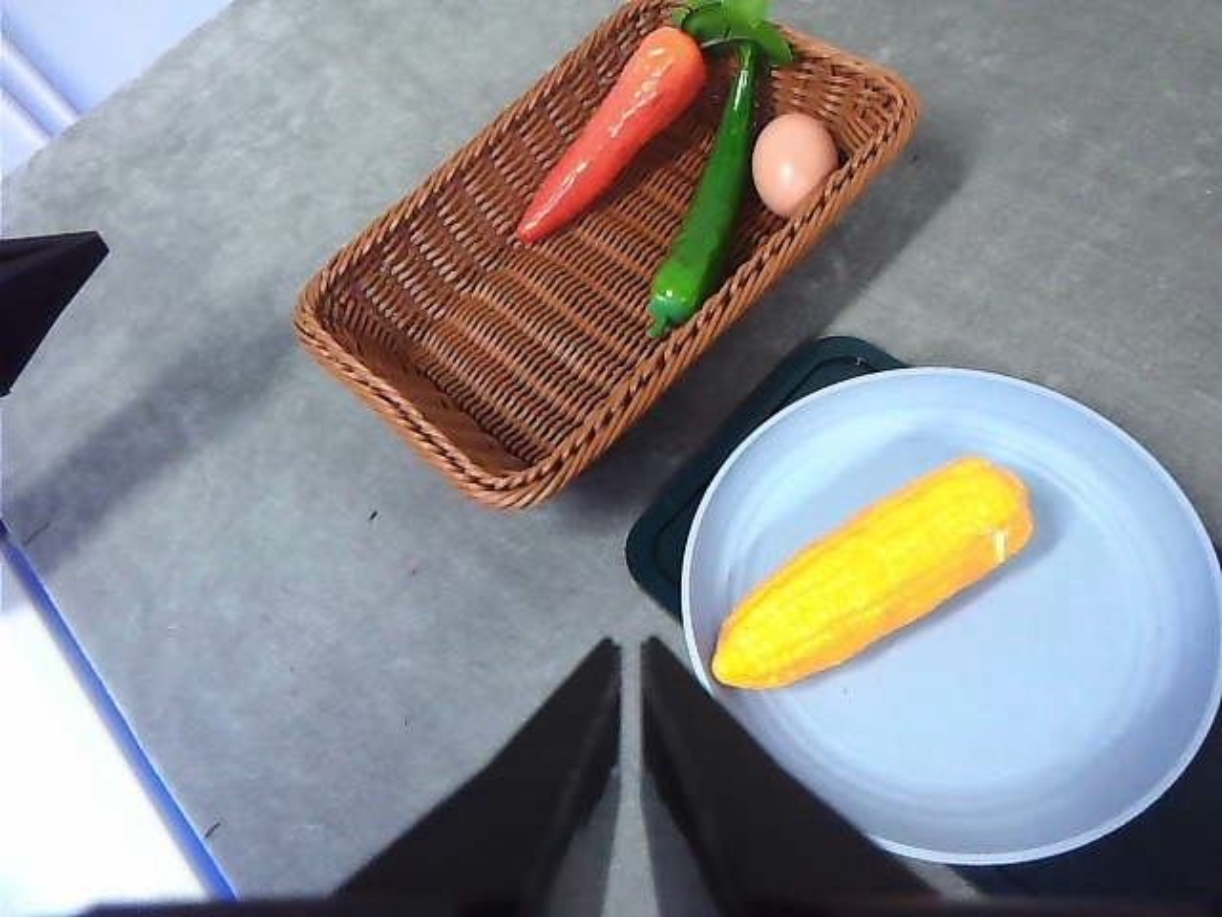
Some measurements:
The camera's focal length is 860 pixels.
Prompt: If you measured the corn @ [867, 577] with a tape, what would you get along its longest side? Use a full sentence.
Response: Judging from the image, the corn @ [867, 577] is about 13.7 cm long.

Prompt: I'm curious how wide the corn @ [867, 577] is. Use a full sentence.
Response: The corn @ [867, 577] has a width of 4.3 cm.

Prompt: How far is the corn @ [867, 577] from the red-orange carrot @ [659, 81]? Use a full sentence.
Response: The straight-line distance between the corn @ [867, 577] and the red-orange carrot @ [659, 81] is 29.1 cm.

Prompt: hey which is further back, the red-orange carrot @ [659, 81] or the plate @ [1024, 717]
Use a full sentence.
Response: From the camera's viewpoint, the farther of the red-orange carrot @ [659, 81] and the plate @ [1024, 717] is the red-orange carrot.

